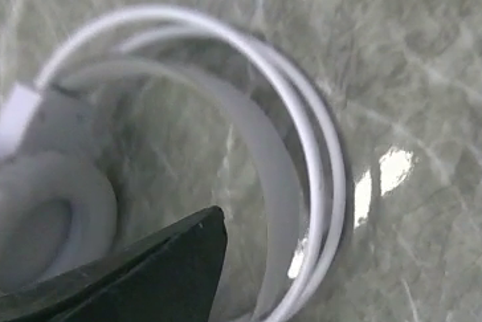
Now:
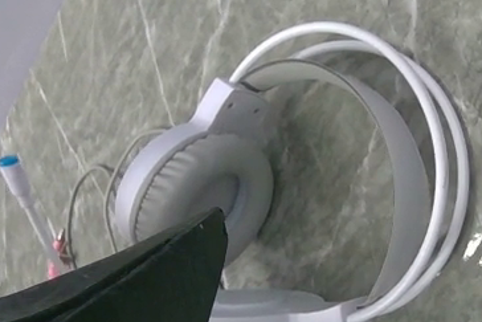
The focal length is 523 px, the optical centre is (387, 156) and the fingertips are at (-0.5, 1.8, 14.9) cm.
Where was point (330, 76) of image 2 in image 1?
[167, 70]
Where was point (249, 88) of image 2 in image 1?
[65, 92]
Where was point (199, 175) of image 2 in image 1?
[12, 210]
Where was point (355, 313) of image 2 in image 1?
out of view
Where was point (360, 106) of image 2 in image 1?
[210, 102]
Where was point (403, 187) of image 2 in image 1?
[272, 189]
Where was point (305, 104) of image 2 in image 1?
[142, 101]
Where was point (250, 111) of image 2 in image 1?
[72, 120]
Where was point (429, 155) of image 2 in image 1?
[297, 149]
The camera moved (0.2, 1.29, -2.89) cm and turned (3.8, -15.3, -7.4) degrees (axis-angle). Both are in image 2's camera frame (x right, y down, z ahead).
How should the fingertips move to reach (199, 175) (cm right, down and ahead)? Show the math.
Match in image 1: (12, 210)
Lens distortion: small
Without the rotation = (12, 210) rotated by (-3.8, 15.3, 7.4) degrees = (186, 201)
Shift in y = 201 - 175 = 26 px
Pixels from centre = 201 - 156 = 45 px
Depth = (focal length × move down - pixels from centre × move ahead) / shift = (523 × 1.29 - 45 × (-2.89)) / 26 = (674.67 - (-130.05)) / 26 = 804.72 / 26 = 31.0 cm
Right of the camera = (x - centre x) × depth / focal length = (199 - 387) × 31.0 / 523 = -11.1 cm
Down from the camera = (y - centre y) × depth / focal length = (175 - 156) × 31.0 / 523 = 1.1 cm
Offset = (right, down, depth) - fingertips = (-11.1, 1.1, 31.0) - (-0.5, 1.8, 14.9) = (-10.6, -0.7, 16.1) cm
Would closing now pinch that exact spot? no
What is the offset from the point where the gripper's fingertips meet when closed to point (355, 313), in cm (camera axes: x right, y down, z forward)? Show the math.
Match in image 1: out of view, so can't triangulate
Depth by eye ≈ 28.0 cm
Right of the camera = (x - centre x) × depth / focal length = (355 - 387) × 28.0 / 523 = -1.7 cm
Down from the camera = (y - centre y) × depth / focal length = (313 - 156) × 28.0 / 523 = 8.4 cm
Offset = (right, down, depth) - fingertips = (-1.7, 8.4, 28.0) - (-0.5, 1.8, 14.9) = (-1.2, 6.6, 13.1) cm
Would closing now pinch that exact spot? no
